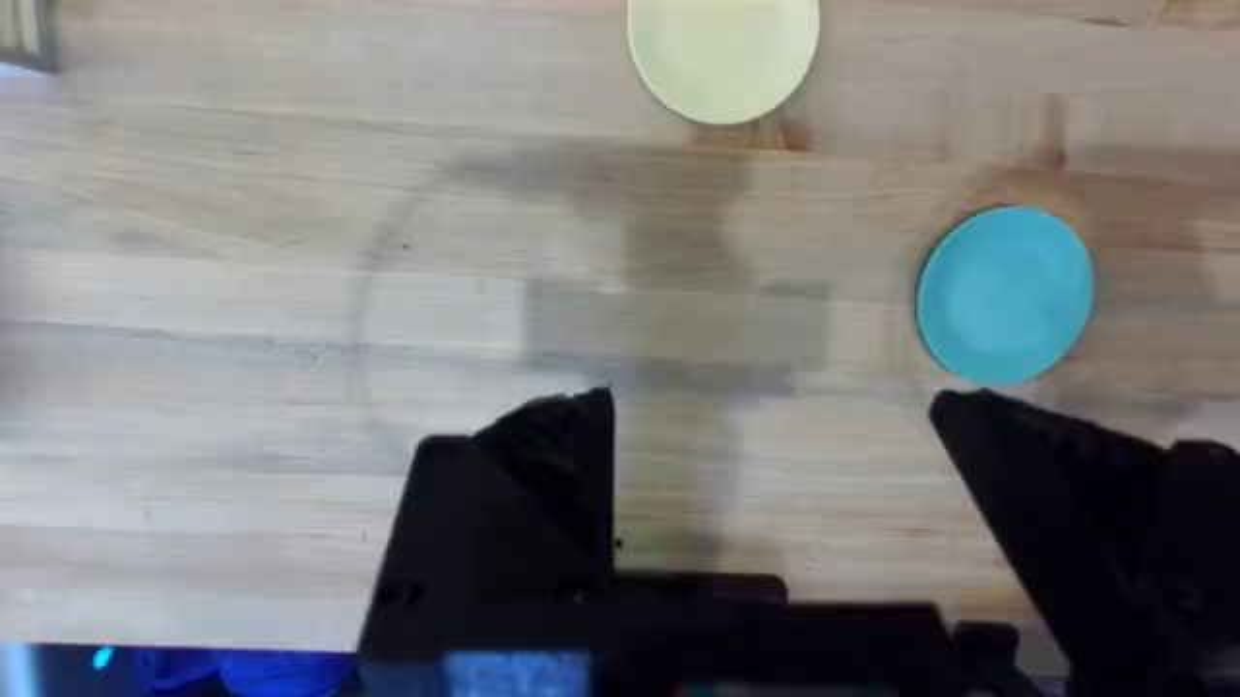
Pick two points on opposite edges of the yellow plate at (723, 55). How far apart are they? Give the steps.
Actual size ~ 10.5 cm
Edges: (636, 61), (810, 61)
Size in the image = 810 - 636 = 174 px
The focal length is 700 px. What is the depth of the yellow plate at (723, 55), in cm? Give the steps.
Distance = focal length * actual size / size in the image = 700 * 10.5 / 174 = 42.2 cm
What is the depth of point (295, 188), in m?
0.436
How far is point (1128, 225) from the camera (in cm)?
45.9
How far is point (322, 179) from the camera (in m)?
0.436
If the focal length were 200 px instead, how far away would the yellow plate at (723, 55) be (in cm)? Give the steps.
Distance = focal length * actual size / size in the image = 200 * 10.5 / 174 = 12.1 cm
